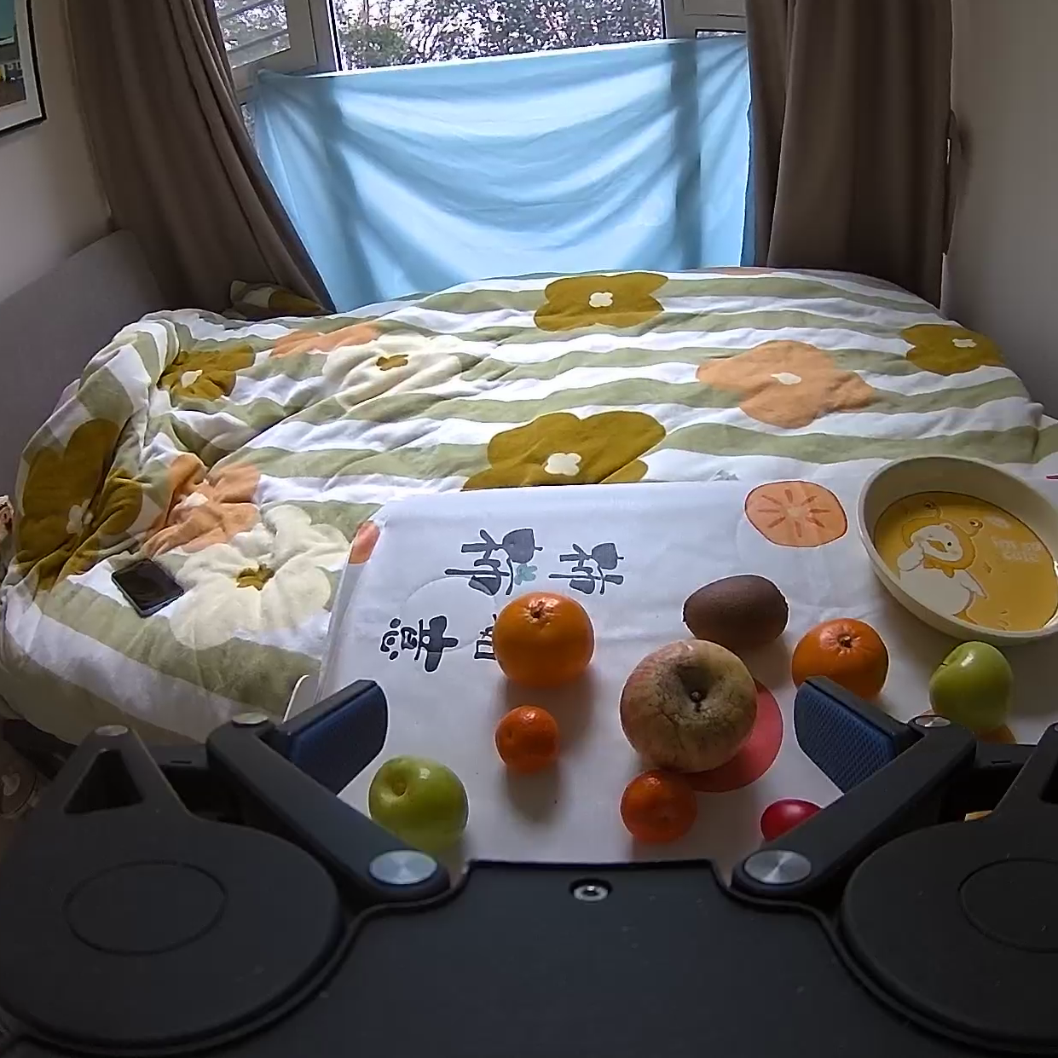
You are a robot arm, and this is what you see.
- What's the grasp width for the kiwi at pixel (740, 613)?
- Somewhere near 4.7 centimeters.
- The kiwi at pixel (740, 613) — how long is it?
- About 6.6 centimeters, I think.
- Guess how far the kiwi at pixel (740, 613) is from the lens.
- The depth is 38.7 centimeters.
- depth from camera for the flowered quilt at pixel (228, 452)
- I'd say 100.4 centimeters.
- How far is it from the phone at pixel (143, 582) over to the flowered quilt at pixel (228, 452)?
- My estimate is 32.7 centimeters.
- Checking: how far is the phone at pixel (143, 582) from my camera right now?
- Depth: 76.2 centimeters.
